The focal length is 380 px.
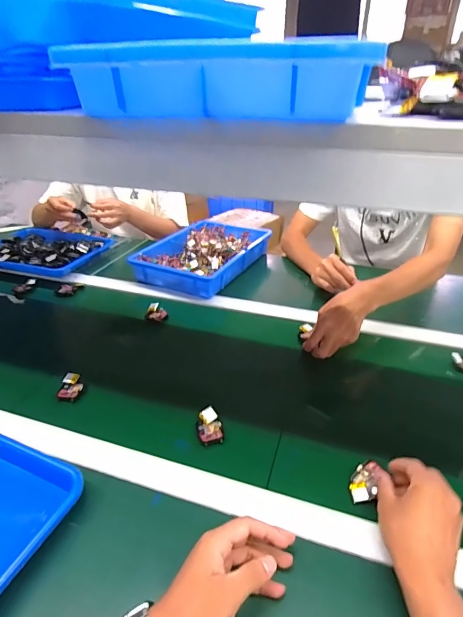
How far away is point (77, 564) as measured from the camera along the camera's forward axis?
41.1cm

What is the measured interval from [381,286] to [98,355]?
102.6 cm

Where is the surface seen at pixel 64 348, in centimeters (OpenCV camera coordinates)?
(-89.1, 21.5, 201.8)

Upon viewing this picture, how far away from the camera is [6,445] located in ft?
1.698

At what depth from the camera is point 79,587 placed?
0.393m

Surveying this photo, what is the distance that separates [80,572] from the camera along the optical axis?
0.404m

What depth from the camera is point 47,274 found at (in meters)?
0.933

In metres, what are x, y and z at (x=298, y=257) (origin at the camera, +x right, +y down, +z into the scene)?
(0.173, -0.132, 0.974)

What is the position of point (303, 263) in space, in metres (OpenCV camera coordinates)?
(0.183, -0.115, 0.955)

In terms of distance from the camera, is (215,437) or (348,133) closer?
(348,133)

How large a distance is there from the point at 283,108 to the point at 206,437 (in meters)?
0.433

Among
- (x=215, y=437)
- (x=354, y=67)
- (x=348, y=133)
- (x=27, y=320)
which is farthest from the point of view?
(x=27, y=320)

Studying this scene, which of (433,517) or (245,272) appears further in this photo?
(245,272)

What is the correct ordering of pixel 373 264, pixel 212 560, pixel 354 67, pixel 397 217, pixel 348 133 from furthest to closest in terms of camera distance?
pixel 373 264 > pixel 397 217 > pixel 212 560 > pixel 348 133 > pixel 354 67

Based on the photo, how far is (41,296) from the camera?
0.907 meters

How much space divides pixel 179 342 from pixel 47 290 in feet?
1.517

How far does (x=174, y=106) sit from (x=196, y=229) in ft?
2.747

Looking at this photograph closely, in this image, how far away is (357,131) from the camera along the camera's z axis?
0.826 ft

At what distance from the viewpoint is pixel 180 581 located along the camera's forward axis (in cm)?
33.7

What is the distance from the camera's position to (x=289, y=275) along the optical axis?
3.126 feet

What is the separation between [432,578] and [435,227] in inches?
26.24

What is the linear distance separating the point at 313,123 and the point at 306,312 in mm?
610

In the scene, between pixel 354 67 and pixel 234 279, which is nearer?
pixel 354 67
